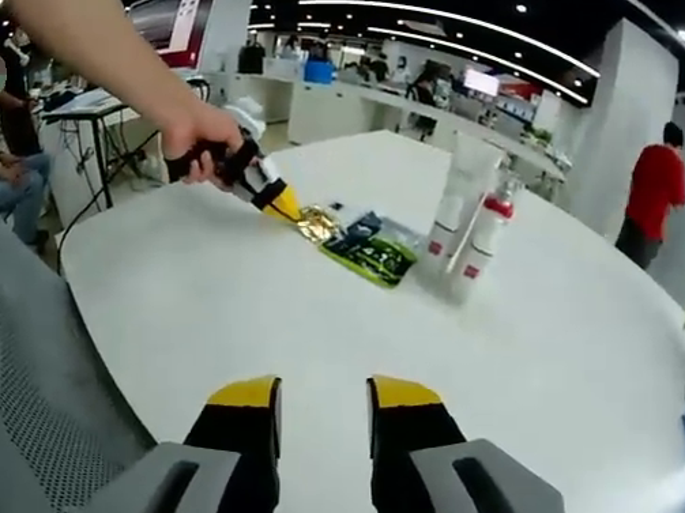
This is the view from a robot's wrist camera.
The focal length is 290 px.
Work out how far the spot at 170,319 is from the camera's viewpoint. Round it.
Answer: That's 24 cm.
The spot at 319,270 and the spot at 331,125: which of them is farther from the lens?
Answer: The spot at 331,125 sits farther back.
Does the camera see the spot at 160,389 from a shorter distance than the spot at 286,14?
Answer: yes
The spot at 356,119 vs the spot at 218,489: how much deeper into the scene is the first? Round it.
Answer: The spot at 356,119 is 253 cm farther back.
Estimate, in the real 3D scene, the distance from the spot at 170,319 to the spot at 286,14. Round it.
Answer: Looks like 611 cm.
